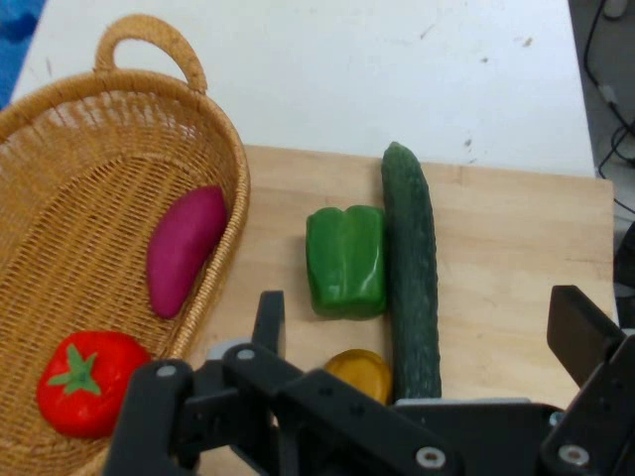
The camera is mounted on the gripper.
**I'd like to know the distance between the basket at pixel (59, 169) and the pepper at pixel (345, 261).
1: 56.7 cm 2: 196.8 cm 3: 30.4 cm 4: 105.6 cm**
3: 30.4 cm

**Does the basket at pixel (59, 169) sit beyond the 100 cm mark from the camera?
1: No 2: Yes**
1: No

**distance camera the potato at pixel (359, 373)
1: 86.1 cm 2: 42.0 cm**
2: 42.0 cm

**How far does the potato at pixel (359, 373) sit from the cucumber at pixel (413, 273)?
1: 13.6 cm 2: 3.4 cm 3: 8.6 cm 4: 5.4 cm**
3: 8.6 cm

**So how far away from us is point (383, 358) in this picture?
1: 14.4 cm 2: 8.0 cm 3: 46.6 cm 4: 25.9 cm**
3: 46.6 cm

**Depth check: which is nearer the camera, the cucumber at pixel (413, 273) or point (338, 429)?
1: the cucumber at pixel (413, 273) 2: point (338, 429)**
2: point (338, 429)

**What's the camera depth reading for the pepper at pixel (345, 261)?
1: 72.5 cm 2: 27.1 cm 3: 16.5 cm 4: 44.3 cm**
4: 44.3 cm

